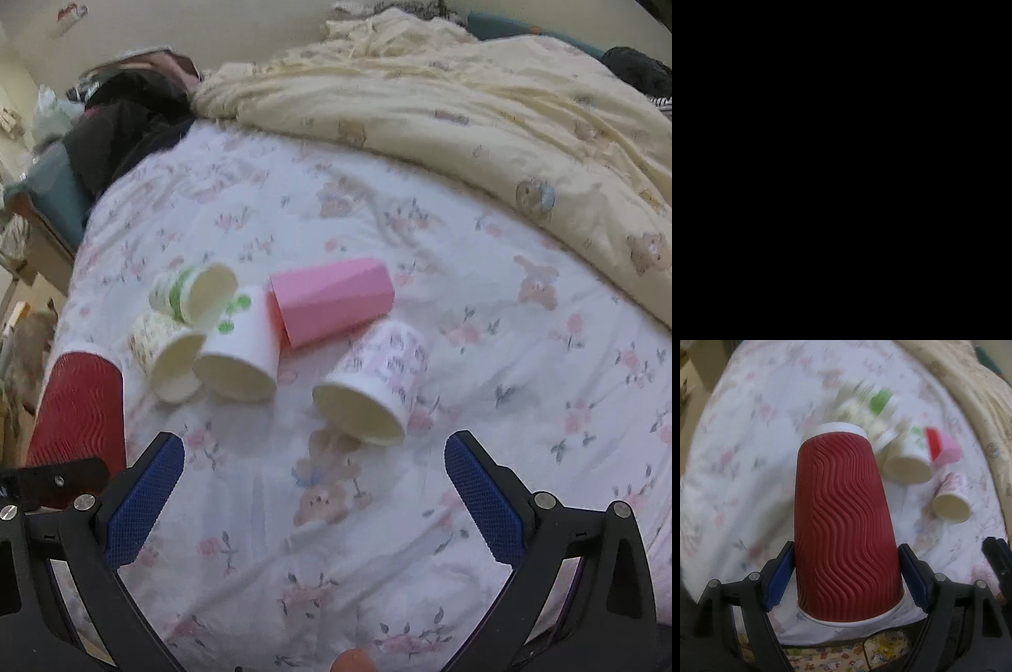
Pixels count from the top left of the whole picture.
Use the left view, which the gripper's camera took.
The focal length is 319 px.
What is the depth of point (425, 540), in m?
0.176
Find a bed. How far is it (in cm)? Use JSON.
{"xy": [533, 414], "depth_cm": 20.1}
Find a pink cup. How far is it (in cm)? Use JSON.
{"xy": [332, 300], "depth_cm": 24.8}
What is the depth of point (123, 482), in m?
0.074
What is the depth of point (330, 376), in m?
0.203
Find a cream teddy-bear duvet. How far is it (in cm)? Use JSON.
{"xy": [508, 129], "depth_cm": 31.2}
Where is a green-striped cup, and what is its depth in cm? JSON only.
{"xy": [192, 292], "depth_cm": 27.4}
